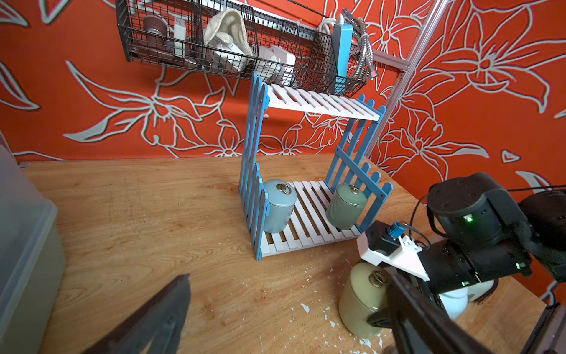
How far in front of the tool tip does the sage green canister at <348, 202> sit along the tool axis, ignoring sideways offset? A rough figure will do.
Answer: Approximately 33 cm.
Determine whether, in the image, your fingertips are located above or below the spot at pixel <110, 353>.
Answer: Above.
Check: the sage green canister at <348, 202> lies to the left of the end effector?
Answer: No
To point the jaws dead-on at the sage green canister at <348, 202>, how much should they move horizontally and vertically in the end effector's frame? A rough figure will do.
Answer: 15 cm right and 18 cm down.
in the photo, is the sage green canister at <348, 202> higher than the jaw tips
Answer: Yes.
